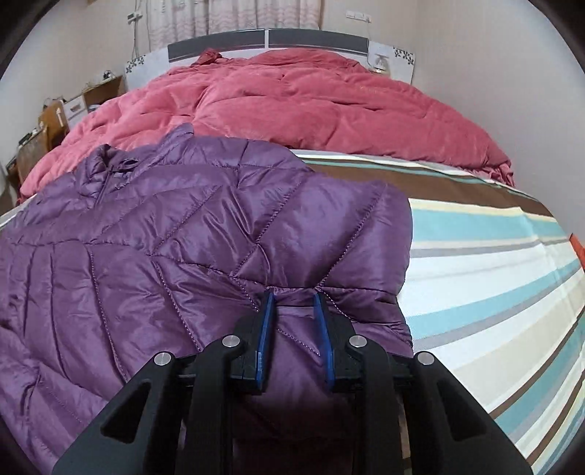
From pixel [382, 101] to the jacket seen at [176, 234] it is 27.8 inches.
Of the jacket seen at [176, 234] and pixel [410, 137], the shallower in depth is the jacket seen at [176, 234].
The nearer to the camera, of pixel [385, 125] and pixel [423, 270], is pixel [423, 270].
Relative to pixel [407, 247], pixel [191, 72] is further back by 31.8 inches.
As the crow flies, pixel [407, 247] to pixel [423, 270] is 1.6 inches.
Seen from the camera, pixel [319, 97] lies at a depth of 19.3 inches.
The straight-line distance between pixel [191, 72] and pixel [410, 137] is 49.9 inches.
